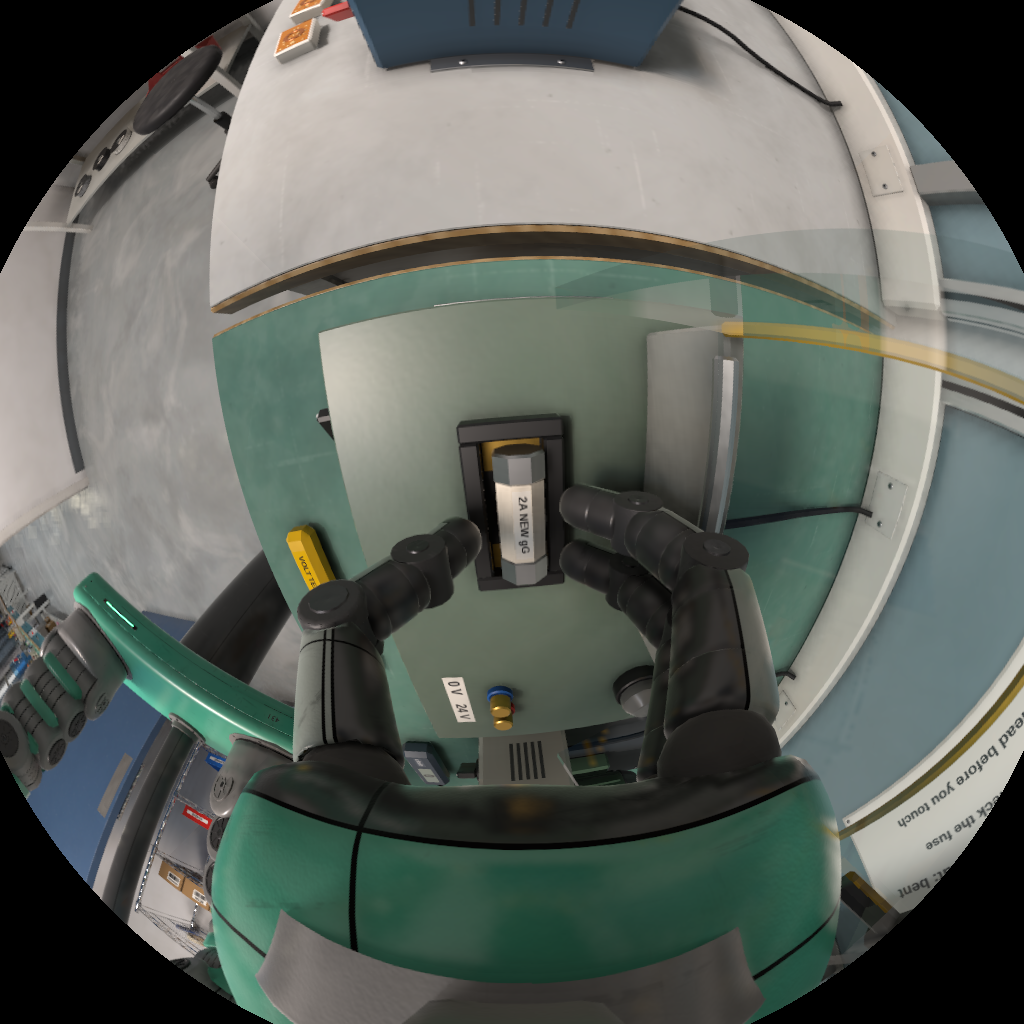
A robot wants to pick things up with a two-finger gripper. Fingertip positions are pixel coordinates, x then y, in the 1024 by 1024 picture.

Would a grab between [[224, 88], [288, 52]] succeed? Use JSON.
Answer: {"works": false, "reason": "finger_hits_object"}

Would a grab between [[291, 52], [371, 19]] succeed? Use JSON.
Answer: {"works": false, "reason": "finger_hits_object"}

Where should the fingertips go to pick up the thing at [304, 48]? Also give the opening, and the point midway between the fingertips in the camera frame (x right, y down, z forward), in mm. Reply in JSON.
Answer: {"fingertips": [[267, 58], [338, 27]], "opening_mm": 79, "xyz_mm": [-205, -458, 30]}

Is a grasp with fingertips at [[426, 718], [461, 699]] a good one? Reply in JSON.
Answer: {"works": false, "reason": "misses"}

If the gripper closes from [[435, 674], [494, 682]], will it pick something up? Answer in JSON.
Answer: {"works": false, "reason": "misses"}

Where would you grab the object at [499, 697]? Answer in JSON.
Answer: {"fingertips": [[472, 691], [527, 698]]}

